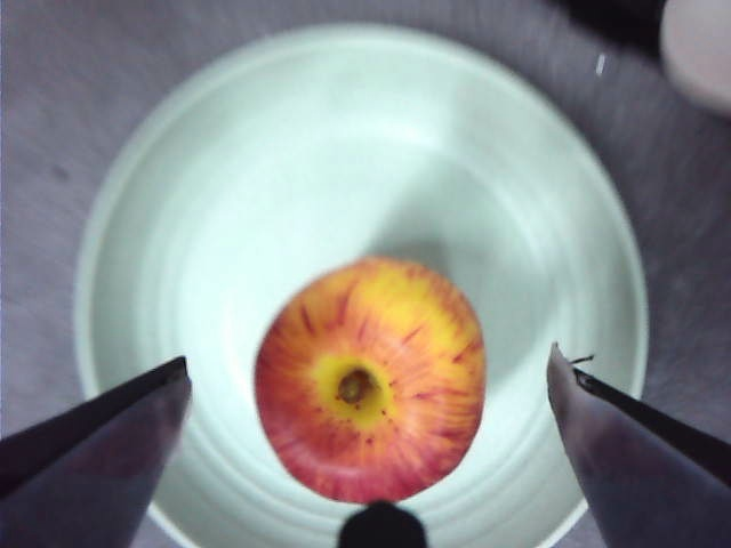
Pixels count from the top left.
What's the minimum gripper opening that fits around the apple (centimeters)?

6.0 centimeters

